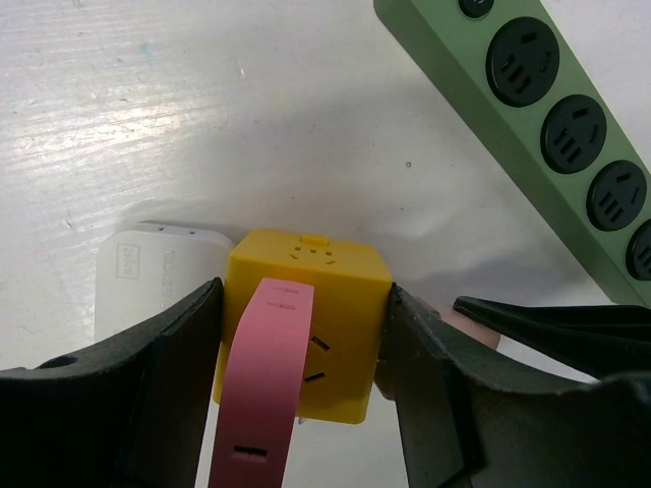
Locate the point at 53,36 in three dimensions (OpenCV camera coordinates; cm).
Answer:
(-10.6, -8.3, 15.5)

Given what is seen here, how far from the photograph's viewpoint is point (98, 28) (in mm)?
158

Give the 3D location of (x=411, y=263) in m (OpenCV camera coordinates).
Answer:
(0.048, 0.009, 0.218)

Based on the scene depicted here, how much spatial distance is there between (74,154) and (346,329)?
13.4cm

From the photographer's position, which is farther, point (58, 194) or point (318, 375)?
point (58, 194)

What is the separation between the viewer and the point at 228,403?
88 millimetres

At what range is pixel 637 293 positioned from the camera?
0.227 m

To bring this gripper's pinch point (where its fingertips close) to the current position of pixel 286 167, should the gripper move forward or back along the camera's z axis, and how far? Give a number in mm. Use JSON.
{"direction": "forward", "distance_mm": 40}

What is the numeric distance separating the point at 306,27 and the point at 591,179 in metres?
0.158

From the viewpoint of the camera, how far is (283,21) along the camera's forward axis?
0.569 ft

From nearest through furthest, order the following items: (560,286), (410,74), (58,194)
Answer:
(58,194)
(410,74)
(560,286)

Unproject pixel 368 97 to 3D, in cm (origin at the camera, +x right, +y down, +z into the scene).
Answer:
(2.1, -7.2, 19.0)

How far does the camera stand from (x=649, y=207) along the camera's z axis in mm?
212

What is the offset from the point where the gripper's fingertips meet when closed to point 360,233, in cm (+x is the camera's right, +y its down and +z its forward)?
(2.5, -2.5, 5.7)

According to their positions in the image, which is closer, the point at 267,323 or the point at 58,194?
the point at 267,323

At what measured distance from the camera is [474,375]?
68 millimetres

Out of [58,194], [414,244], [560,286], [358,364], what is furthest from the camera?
[560,286]

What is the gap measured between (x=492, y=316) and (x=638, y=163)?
0.411ft

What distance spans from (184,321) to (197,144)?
10.0 cm

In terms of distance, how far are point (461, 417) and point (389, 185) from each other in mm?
148

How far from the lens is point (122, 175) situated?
0.173 m

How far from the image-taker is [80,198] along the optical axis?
171mm

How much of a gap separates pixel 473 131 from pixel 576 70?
5.1cm

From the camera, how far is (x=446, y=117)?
0.202 meters

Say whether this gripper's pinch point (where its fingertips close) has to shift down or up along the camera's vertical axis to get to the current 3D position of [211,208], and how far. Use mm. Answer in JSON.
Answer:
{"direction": "up", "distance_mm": 35}

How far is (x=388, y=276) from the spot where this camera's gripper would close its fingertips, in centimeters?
3.0
